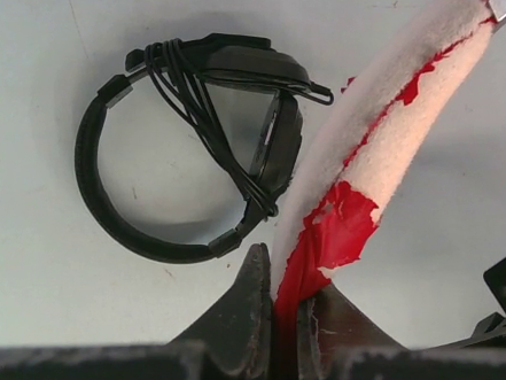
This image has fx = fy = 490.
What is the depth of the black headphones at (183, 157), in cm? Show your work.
Physical size ~ 18.6 cm
Endpoints: (135, 253), (244, 36)
Size in pixels = sqrt((244 - 135)**2 + (253 - 36)**2) = 243 px
Distance = focal length * physical size / size in pixels = 490 * 18.6 / 243 = 37.5 cm
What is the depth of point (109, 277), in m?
0.40
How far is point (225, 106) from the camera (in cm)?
42.6
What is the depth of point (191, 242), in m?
0.42
